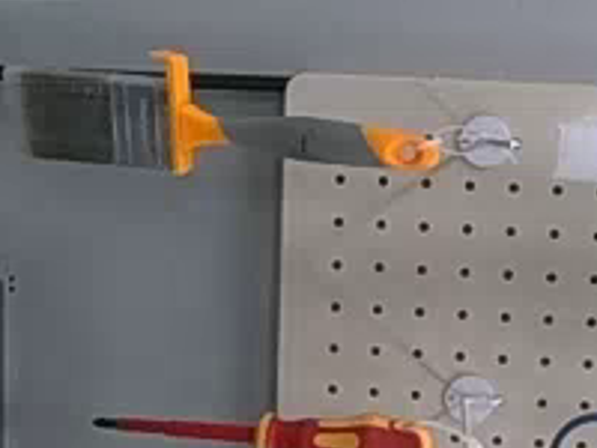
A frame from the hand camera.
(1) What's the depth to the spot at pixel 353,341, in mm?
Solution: 444
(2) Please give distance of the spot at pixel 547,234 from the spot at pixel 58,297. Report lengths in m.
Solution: 0.365
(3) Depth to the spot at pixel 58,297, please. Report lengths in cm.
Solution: 52.8
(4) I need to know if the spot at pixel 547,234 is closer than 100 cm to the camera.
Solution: yep
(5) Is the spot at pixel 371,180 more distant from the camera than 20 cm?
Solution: yep
